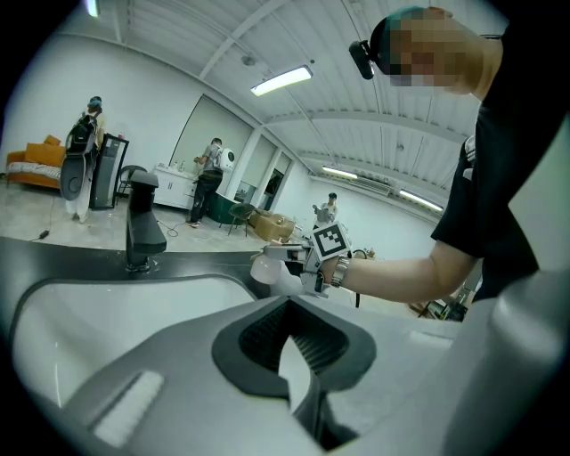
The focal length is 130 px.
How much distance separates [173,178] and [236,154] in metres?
1.81

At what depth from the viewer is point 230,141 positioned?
2.87 metres

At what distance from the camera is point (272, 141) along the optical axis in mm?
3561

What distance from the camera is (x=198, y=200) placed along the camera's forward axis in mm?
2093

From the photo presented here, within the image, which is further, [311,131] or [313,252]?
[311,131]

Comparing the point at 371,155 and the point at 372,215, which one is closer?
the point at 371,155

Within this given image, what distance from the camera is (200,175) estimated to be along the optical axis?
6.596ft

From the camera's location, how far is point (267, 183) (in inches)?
161.04

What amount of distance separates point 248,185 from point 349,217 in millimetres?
3343

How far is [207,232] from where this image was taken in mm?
2141

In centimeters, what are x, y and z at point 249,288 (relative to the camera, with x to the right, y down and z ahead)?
(-9.5, 15.4, 32.8)

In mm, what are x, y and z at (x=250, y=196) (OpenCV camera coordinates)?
(-1139, -1061, 4183)

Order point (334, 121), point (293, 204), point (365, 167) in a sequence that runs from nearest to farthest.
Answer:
point (334, 121) → point (365, 167) → point (293, 204)

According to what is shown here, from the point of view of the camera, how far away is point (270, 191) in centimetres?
450.9

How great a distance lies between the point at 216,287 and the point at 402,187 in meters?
4.53

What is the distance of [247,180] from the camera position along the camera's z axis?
12.265 feet

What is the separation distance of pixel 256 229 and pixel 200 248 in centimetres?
174.1

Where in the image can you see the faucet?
(142,223)
